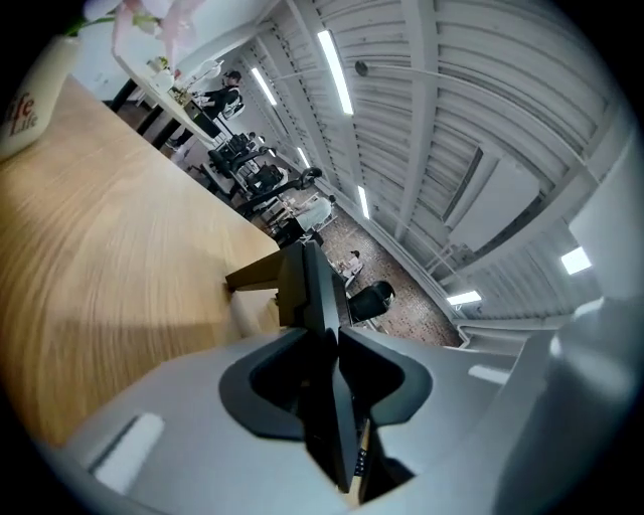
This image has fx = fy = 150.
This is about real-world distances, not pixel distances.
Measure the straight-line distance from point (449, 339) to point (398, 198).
about 363.3cm
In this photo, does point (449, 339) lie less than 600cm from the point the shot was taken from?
yes
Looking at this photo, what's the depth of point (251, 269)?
about 13.8cm
